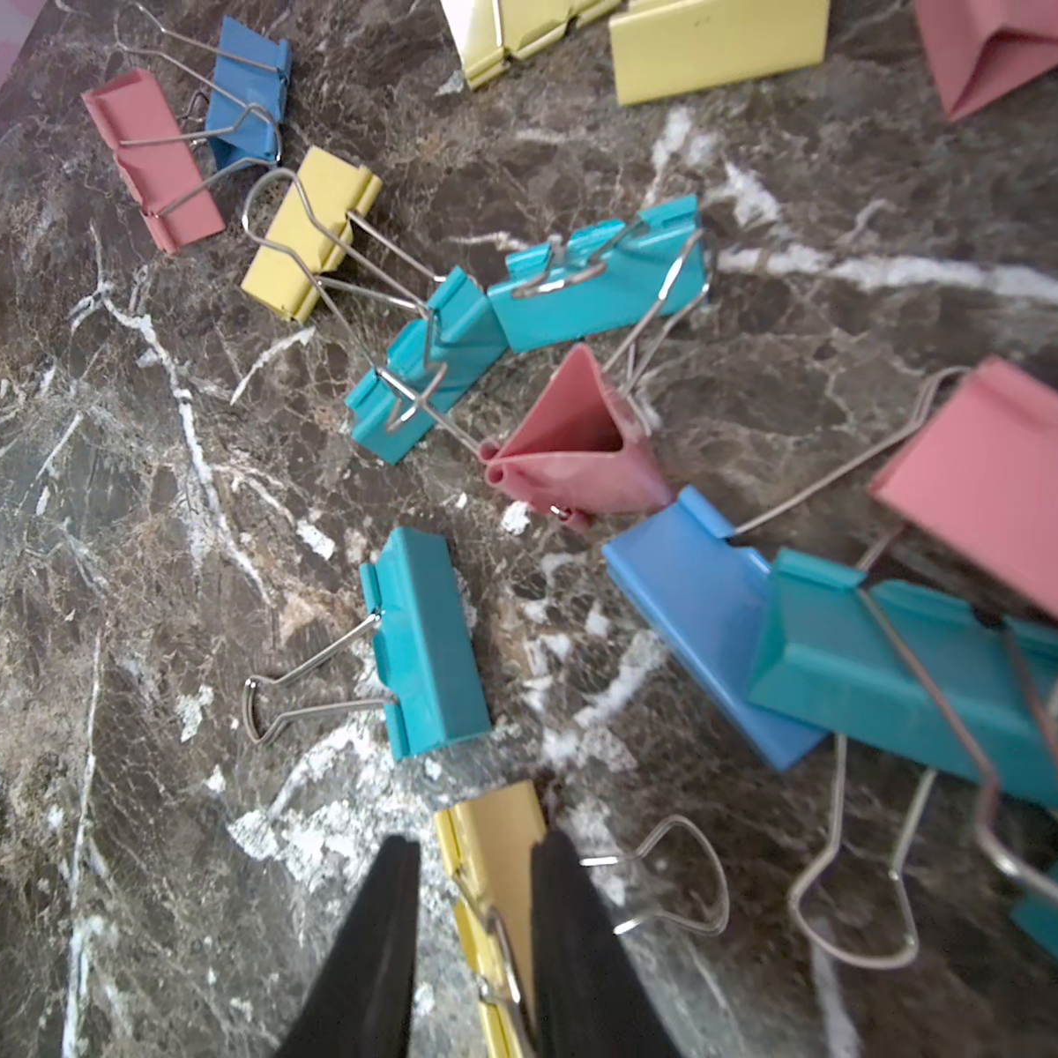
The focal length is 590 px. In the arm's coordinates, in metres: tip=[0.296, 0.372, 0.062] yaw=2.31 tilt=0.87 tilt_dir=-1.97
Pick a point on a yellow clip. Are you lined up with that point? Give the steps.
Yellow clip: at (489, 809)
Spot straight below the gripper: (562, 826)
Gap right in the image ≈ -0.011 m
Gap up in the image ≈ 0.004 m
Image right, in the arm's axes = (cos(yaw), sin(yaw)) = (cos(2.31), sin(2.31)) = (-0.674, 0.739)
Image up, in the arm's axes = (-sin(yaw), cos(yaw)) = (-0.739, -0.674)
Move = gap right * image right + gap up * image up = -0.011 * (-0.674, 0.739) + 0.004 * (-0.739, -0.674) = (0.004, -0.011) m
Goal = tip + move = (0.296, 0.372) + (0.004, -0.011) = (0.300, 0.361) m
Distance to move = sqrt(0.004^2 + (-0.011)^2) = 0.012 m
Lined up (within 0.02 m)? 0.012 < 0.02, so yes
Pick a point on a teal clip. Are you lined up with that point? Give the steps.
Teal clip: at (432, 641)
Spot straight below the gripper: (562, 826)
Gap right in the image ≈ -0.025 m
Gap up in the image ≈ 0.039 m
Image right, in the arm's axes = (cos(yaw), sin(yaw)) = (cos(2.31), sin(2.31)) = (-0.674, 0.739)
Image up, in the arm's axes = (-sin(yaw), cos(yaw)) = (-0.739, -0.674)
Move = gap right * image right + gap up * image up = -0.025 * (-0.674, 0.739) + 0.039 * (-0.739, -0.674) = (-0.012, -0.045) m
Goal = tip + move = (0.296, 0.372) + (-0.012, -0.045) = (0.284, 0.327) m
Distance to move = sqrt((-0.012)^2 + (-0.045)^2) = 0.047 m
Lined up (within 0.02 m)? 0.047 >= 0.02, so no
